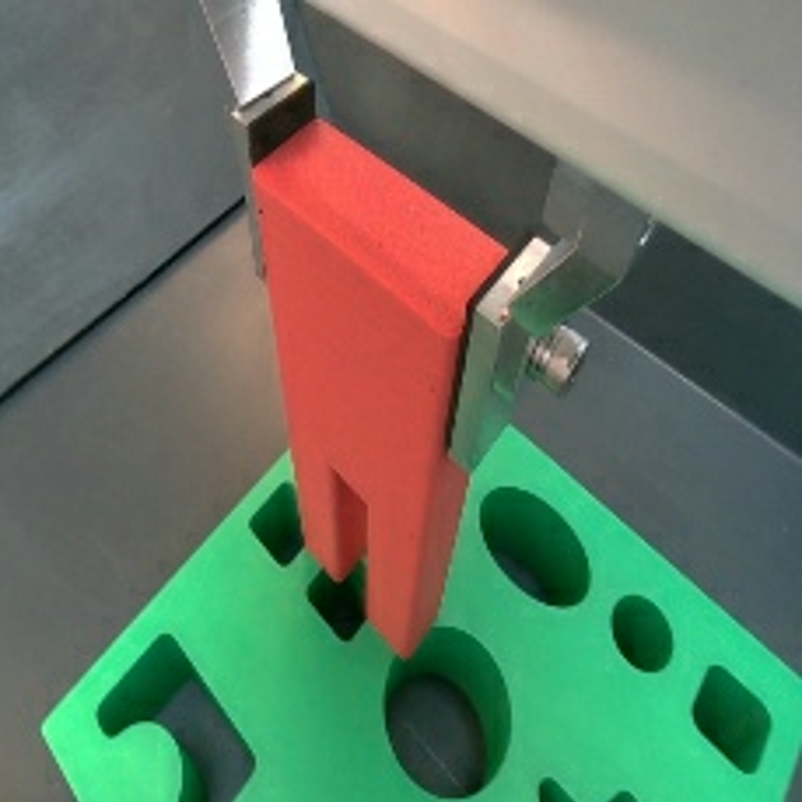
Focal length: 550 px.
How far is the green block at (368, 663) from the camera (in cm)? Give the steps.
Physical size ≈ 28.9 cm
Opposite edges: (96, 663), (779, 663)
Apparent size = 779 − 96 = 683 px
Depth = focal length × physical size ÷ apparent size = 550 × 28.9 ÷ 683 = 23.3 cm
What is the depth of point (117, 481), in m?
0.325
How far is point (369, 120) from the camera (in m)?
0.458
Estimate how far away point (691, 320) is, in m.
0.343
